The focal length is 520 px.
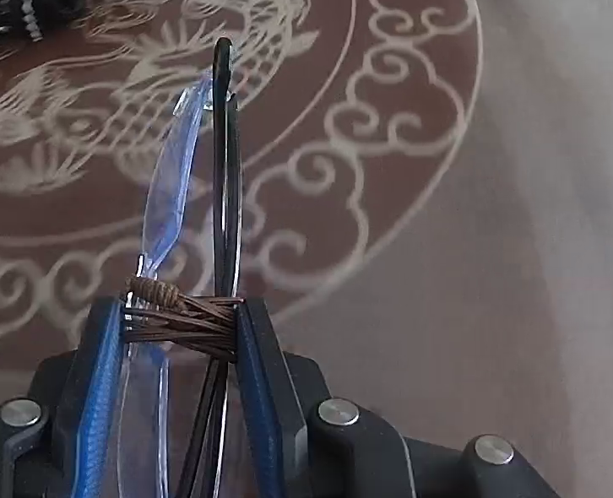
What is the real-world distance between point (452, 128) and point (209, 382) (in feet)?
0.373

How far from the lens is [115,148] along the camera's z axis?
0.173 meters

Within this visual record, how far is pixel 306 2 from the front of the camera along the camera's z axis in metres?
0.198

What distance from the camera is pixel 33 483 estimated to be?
0.204 feet

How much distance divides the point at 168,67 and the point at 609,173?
0.170 meters

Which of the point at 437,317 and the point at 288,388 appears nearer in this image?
the point at 288,388

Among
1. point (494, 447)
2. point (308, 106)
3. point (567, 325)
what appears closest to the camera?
point (494, 447)

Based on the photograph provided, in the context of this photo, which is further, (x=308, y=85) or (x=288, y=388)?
(x=308, y=85)

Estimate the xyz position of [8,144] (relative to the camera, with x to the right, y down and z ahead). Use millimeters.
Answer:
(-115, -40, 177)

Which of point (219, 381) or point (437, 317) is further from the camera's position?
point (437, 317)

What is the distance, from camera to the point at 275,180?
163 millimetres

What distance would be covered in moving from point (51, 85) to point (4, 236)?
0.226ft

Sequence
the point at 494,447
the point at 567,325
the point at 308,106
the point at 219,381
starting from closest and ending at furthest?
the point at 494,447, the point at 219,381, the point at 567,325, the point at 308,106

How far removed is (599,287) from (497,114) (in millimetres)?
69

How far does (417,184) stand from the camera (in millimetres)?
161

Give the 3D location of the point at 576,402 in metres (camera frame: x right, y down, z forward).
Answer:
(0.081, 0.045, 0.133)

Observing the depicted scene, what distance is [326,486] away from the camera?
0.073 meters

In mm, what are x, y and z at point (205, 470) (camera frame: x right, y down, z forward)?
(-21, 52, 113)

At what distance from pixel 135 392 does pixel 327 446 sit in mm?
60

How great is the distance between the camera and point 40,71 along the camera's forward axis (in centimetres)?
19.0

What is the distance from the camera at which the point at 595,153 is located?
165 mm

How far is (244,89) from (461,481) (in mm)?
148

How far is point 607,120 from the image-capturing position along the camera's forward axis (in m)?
0.171
